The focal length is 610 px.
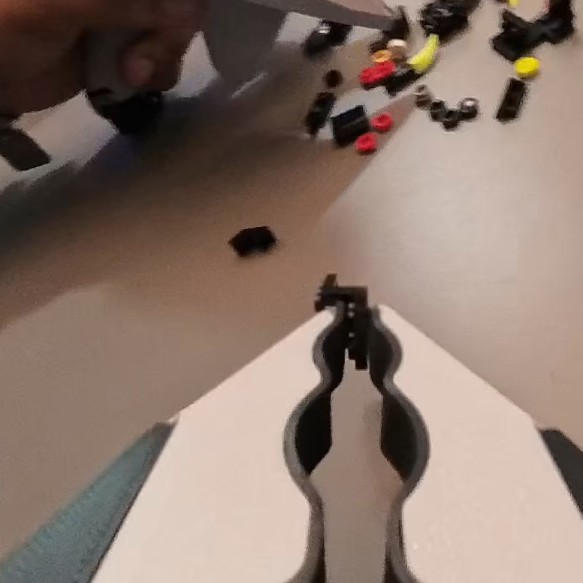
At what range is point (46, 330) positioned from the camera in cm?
29.1

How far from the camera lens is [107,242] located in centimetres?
30.7

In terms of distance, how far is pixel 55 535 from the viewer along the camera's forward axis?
0.077 metres

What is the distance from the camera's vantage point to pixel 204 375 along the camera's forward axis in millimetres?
232

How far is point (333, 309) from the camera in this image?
0.420ft

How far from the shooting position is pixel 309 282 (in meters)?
0.234

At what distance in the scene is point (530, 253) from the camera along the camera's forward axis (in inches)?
7.70

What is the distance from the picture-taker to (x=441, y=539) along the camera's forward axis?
0.071 metres

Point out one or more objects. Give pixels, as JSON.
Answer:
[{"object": "small black brick assembly", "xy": [344, 301]}]
